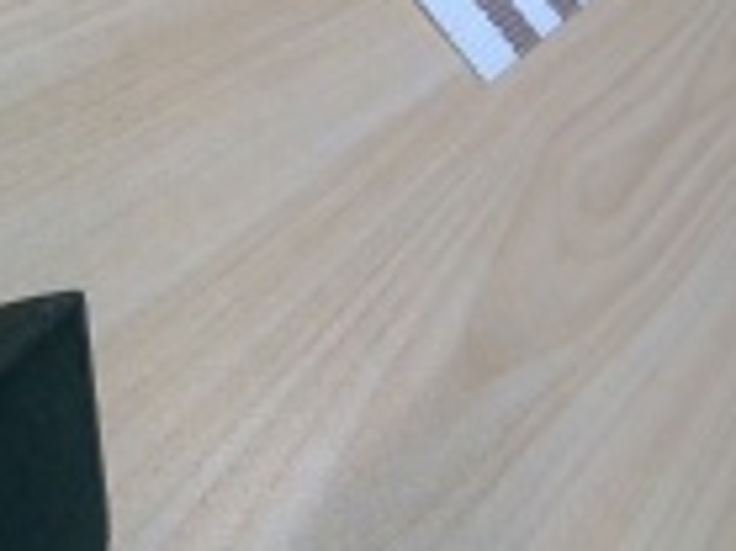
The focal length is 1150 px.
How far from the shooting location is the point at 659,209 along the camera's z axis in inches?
8.78

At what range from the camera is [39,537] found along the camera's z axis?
8.6cm

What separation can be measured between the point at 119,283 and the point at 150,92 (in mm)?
31

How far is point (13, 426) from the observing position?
8.1 cm

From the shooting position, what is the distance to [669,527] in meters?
0.180

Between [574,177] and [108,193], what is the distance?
0.094 metres

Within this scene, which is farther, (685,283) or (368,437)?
(685,283)

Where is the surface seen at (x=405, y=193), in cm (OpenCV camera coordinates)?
(0.6, -1.3, 18.1)

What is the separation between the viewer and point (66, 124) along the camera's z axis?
15.0cm

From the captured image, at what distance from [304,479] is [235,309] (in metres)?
0.024

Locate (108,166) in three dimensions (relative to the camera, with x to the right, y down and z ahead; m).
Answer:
(-0.032, -0.014, 0.151)

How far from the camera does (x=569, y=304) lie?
0.192m

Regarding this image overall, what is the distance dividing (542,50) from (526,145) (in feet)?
0.093

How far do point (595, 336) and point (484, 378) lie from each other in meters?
0.030

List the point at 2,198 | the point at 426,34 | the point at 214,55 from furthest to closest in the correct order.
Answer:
the point at 426,34, the point at 214,55, the point at 2,198

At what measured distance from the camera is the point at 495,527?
6.28 inches

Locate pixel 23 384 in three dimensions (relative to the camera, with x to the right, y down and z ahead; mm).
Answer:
(-23, 7, 82)

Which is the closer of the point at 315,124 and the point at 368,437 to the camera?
the point at 368,437

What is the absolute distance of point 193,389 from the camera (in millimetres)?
142

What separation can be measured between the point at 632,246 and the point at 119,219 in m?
0.102

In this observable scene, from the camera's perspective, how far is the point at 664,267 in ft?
0.702

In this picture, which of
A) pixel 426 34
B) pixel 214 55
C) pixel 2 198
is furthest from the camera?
pixel 426 34
